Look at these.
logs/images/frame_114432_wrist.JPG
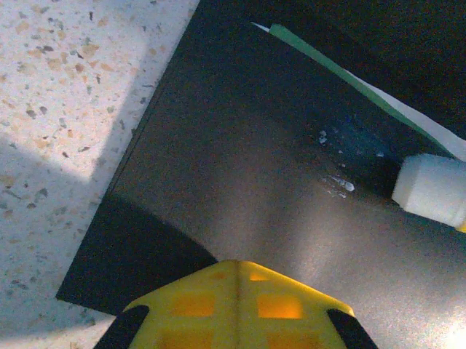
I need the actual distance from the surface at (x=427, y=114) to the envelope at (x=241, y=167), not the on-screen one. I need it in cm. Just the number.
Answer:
9.0
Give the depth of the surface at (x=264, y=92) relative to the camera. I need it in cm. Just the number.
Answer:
10.1
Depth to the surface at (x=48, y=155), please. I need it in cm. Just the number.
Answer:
8.1
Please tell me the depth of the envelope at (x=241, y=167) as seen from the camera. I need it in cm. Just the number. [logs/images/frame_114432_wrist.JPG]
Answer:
9.8
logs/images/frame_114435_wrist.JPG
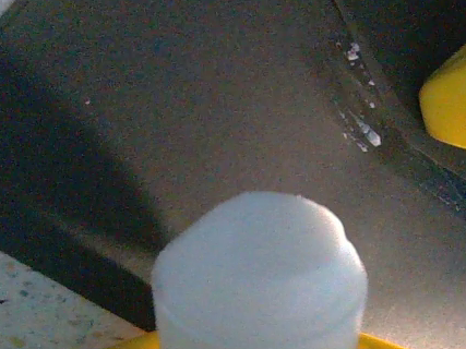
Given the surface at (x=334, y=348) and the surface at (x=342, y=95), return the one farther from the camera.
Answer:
surface at (x=342, y=95)
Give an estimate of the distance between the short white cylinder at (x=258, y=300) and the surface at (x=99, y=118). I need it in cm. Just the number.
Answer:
5.6
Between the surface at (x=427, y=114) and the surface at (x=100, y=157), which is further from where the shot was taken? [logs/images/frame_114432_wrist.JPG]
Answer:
surface at (x=427, y=114)
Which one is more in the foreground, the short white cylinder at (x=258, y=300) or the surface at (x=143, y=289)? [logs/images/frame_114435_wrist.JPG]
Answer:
short white cylinder at (x=258, y=300)
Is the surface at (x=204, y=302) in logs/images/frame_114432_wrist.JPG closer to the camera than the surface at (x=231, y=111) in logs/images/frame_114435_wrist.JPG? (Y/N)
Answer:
Y
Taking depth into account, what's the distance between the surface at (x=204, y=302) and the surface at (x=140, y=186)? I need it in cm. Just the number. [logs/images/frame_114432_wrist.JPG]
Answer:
3.9
